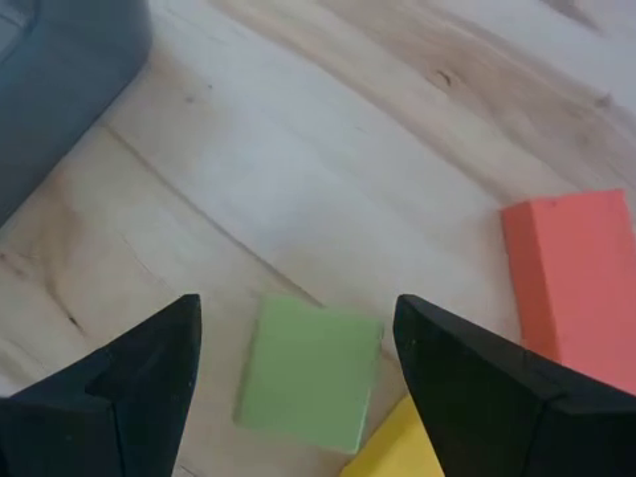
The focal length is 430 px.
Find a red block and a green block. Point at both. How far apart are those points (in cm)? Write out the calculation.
Red block: at (582, 302), depth ≈ 11.7 cm
Green block: at (309, 382), depth ≈ 12.2 cm
Gap in the image plane ≈ 7.8 cm
Depth gap = 12.2 - 11.7 = 0.5 cm
Distance = √(gap in the image plane² + depth gap²) = √(7.8² + 0.5²) = 7.8 cm
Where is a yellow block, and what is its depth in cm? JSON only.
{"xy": [396, 455], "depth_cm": 11.2}
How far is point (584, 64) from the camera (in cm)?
13.6
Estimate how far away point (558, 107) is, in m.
0.135
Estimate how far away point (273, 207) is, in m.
0.129
